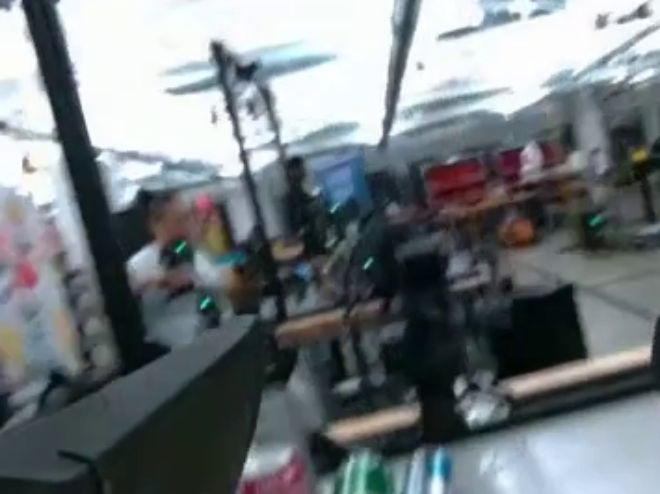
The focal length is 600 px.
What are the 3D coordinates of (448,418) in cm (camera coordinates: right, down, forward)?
(15.7, 22.5, 77.7)

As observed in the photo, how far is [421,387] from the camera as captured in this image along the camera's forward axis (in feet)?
2.585

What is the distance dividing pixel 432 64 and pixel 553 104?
1.015 metres

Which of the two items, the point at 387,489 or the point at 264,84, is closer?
the point at 387,489

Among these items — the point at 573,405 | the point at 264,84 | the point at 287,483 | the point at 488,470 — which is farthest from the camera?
the point at 264,84

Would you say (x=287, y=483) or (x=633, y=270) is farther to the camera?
(x=633, y=270)

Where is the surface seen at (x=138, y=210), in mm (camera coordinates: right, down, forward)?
(-981, -190, 3279)

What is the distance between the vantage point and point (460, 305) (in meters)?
0.600

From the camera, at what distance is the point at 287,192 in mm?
4100

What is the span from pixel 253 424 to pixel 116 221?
2.525ft

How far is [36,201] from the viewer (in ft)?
11.459

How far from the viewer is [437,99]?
4713mm

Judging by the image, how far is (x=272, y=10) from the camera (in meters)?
3.785

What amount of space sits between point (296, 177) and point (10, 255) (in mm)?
1734

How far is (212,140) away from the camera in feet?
14.354

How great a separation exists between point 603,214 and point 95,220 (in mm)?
4587

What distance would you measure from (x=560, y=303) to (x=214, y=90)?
109.10 inches

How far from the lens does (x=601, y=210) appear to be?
4.630 meters

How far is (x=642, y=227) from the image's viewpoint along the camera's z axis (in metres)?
4.602

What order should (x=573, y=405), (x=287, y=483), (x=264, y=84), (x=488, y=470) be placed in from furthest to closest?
(x=264, y=84) → (x=573, y=405) → (x=488, y=470) → (x=287, y=483)

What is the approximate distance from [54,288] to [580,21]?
13.237 feet

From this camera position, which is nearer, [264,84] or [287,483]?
[287,483]

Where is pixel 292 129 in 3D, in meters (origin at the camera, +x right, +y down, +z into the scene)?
(-0.268, -0.906, 4.690)
